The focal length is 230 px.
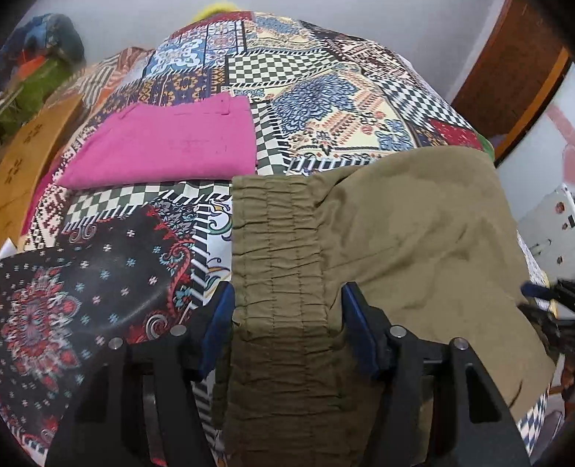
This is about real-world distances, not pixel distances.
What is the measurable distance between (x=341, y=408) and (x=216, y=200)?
178 millimetres

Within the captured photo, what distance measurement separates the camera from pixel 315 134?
0.669 ft

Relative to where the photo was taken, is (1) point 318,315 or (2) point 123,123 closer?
(1) point 318,315

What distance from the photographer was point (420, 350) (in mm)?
62

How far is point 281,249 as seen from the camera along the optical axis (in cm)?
12.2

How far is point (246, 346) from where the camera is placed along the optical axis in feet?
0.329

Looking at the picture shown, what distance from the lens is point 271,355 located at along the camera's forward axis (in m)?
0.098

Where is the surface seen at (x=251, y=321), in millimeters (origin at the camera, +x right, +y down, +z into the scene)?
(-18, 43, 105)

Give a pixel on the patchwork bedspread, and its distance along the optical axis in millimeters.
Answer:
(323,92), 231 millimeters

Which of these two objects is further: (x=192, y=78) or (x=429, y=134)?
(x=192, y=78)

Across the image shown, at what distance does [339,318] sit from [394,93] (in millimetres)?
362

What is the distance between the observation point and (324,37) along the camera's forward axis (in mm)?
384

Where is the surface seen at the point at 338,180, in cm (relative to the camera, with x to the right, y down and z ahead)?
(3.5, -3.6, 14.8)

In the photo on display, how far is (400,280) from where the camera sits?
0.122 m

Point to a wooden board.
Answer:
[24,154]

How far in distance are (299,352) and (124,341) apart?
0.255ft

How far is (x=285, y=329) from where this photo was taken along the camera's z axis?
0.340ft

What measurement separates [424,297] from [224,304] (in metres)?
0.113

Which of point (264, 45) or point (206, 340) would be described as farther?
point (264, 45)
